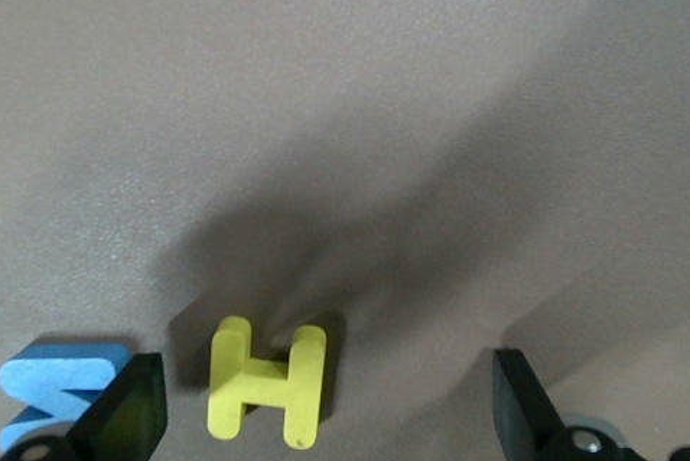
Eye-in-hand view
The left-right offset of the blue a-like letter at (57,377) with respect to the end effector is 7.1 centimeters left.
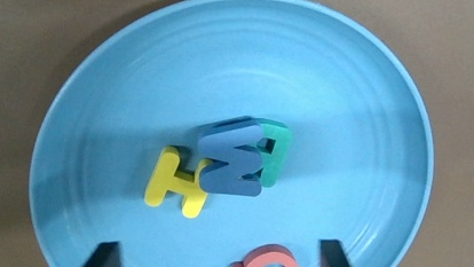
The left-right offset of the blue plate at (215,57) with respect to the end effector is 0.5 centimeters left.
